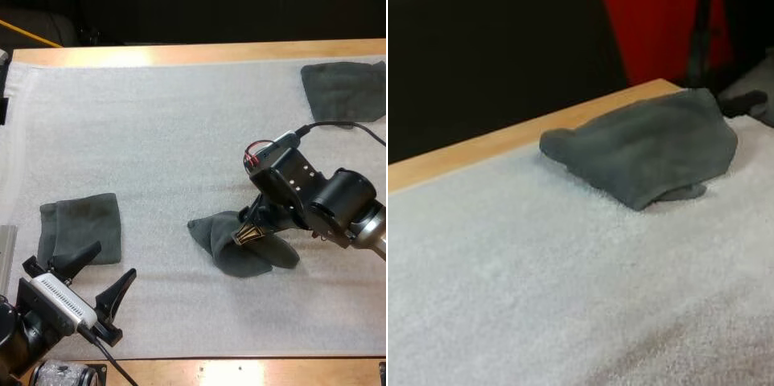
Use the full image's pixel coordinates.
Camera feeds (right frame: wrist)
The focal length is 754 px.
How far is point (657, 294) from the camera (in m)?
0.474
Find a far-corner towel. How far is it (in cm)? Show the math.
Position in the image: (643, 145)
Edge pixels: (628, 105), (653, 200)
Span in pixels = √((653 - 628)² + (200 - 105)²) = 98 px
Real span ≈ 7.5 cm
Distance from the camera = focal length × real span / span in pixels = 754 × 7.5 / 98 = 57.7 cm
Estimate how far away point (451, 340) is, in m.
0.437
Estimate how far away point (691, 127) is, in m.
0.571
